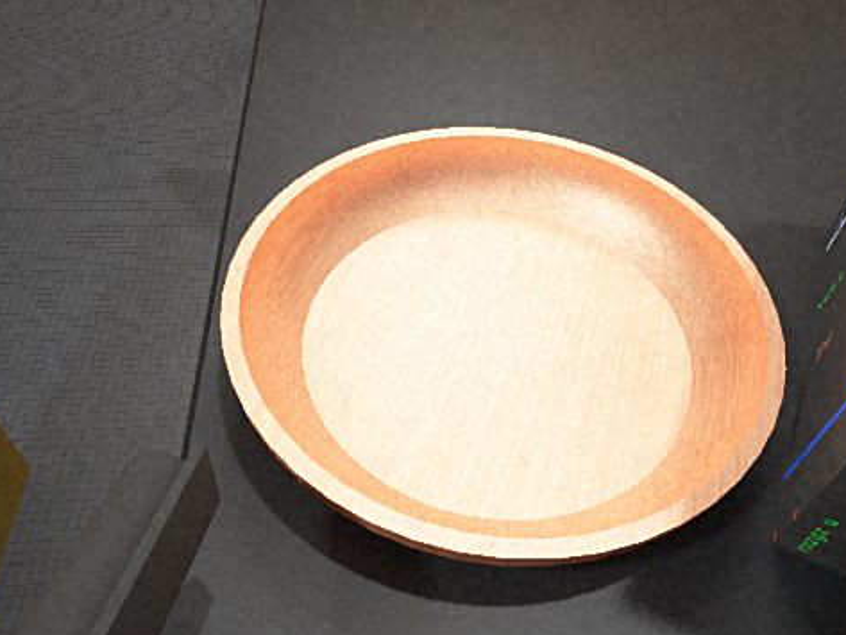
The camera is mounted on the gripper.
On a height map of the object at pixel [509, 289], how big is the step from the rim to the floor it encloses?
Around 1.8 cm.

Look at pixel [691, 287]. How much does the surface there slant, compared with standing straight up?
Around 46 deg.

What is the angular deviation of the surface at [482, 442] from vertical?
Around 90 deg.

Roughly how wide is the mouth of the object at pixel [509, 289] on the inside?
Around 11.9 cm.

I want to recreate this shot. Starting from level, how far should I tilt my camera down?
Around 49 deg.

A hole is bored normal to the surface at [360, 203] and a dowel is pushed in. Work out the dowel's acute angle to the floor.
Around 40 deg.

